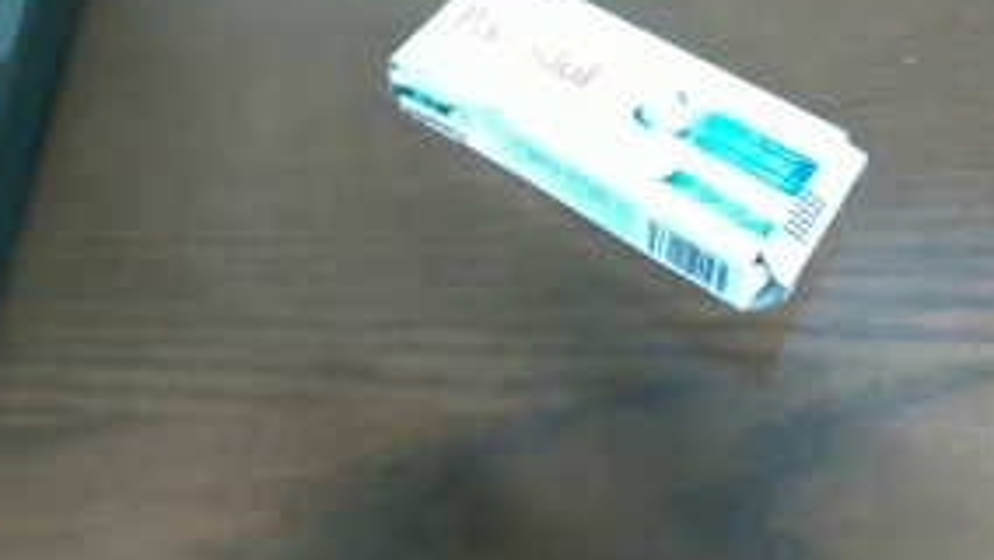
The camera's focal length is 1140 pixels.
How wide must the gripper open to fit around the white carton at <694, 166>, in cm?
About 5.1 centimetres, judging by the image.

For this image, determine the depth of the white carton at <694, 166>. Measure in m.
Estimated at 0.301 metres.

